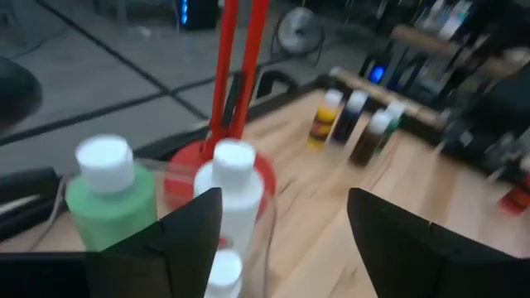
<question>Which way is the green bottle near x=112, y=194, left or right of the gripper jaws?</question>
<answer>Left.</answer>
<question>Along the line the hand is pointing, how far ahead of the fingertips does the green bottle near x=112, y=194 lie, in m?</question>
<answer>0.041 m.</answer>
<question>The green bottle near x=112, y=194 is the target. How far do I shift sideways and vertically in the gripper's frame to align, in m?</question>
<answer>0.101 m left, then 0.022 m down.</answer>
